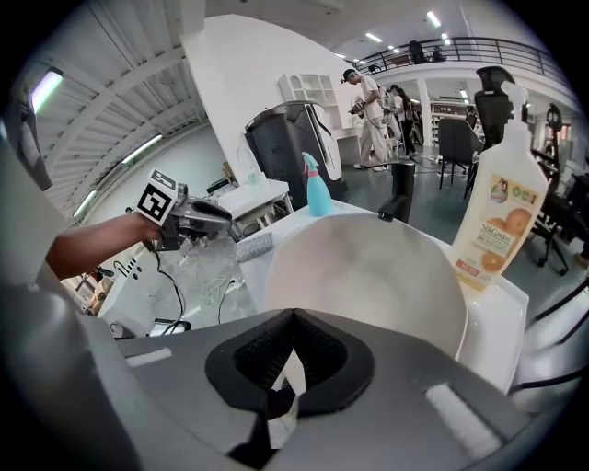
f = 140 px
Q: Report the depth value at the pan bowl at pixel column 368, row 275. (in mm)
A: 277 mm, roughly.
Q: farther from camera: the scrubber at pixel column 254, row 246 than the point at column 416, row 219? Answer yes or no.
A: No.
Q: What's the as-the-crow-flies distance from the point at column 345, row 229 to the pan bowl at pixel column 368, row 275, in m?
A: Roughly 0.113 m.
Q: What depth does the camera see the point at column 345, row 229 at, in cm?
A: About 28.5 cm from the camera.
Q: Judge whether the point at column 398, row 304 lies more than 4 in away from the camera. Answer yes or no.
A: Yes.
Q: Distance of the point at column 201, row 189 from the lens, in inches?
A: That's 141.7 in.
